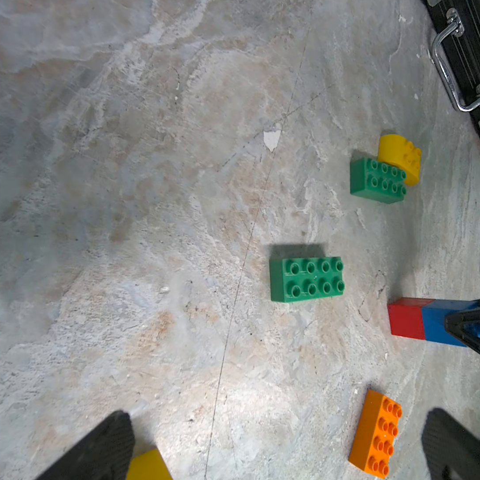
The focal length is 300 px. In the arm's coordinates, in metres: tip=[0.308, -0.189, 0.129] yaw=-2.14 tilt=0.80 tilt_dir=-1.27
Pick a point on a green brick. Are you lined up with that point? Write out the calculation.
Green brick: pixel (304, 278)
Spot straight below the gripper: (175, 352)
Gap right in the picture ≈ 0.094 m
Gap up in the picture ≈ 0.046 m
Picture right, in the arm's axes = (cos(yaw), sin(yaw)) = (cos(-2.14), sin(-2.14)) = (-0.539, -0.842)
Picture up, in the arm's axes = (-sin(yaw), cos(yaw)) = (0.842, -0.539)
Move = gap right · picture right + gap up · picture up = 0.094 · (-0.539, -0.842) + 0.046 · (0.842, -0.539) = (-0.012, -0.104) m
Goal = tip + move = (0.308, -0.189) + (-0.012, -0.104) = (0.296, -0.293) m
Distance to move = √((-0.012)² + (-0.104)²) = 0.105 m
Lined up (within 0.02 m)? 0.105 ≥ 0.02, so no
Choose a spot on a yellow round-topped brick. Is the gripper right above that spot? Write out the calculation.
Yellow round-topped brick: pixel (398, 153)
Spot straight below the gripper: (175, 352)
Gap right in the picture ≈ 0.227 m
Gap up in the picture ≈ 0.175 m
Picture right, in the arm's axes = (cos(yaw), sin(yaw)) = (cos(-2.14), sin(-2.14)) = (-0.539, -0.842)
Picture up, in the arm's axes = (-sin(yaw), cos(yaw)) = (0.842, -0.539)
Move = gap right · picture right + gap up · picture up = 0.227 · (-0.539, -0.842) + 0.175 · (0.842, -0.539) = (0.025, -0.285) m
Goal = tip + move = (0.308, -0.189) + (0.025, -0.285) = (0.333, -0.474) m
Distance to move = √(0.025² + (-0.285)²) = 0.286 m
Lined up (within 0.02 m)? 0.286 ≥ 0.02, so no
